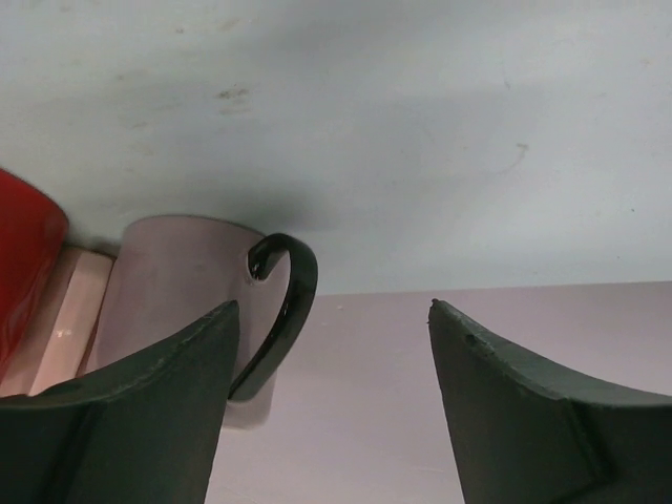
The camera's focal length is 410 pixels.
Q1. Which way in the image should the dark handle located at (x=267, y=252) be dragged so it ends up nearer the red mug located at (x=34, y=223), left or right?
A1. left

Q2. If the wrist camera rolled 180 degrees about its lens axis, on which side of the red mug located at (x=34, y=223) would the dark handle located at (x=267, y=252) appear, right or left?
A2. left

